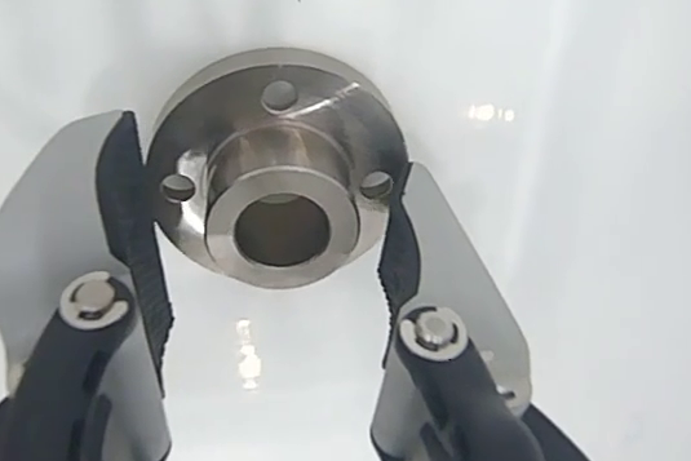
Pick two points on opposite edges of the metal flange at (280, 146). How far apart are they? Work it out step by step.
Physical span ≈ 4.9 cm
Edges: (235, 280), (312, 54)
Apparent span = sqrt((312 - 235)^2 + (280 - 54)^2) = 239 px
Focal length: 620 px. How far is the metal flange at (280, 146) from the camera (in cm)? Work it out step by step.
Depth = focal length * physical span / apparent span = 620 * 4.9 / 239 = 12.7 cm
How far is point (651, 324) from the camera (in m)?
0.176
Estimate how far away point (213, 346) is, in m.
0.169
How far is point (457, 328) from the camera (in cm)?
9.1
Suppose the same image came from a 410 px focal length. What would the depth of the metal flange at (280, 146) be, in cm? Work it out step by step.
Depth = focal length * physical span / apparent span = 410 * 4.9 / 239 = 8.4 cm
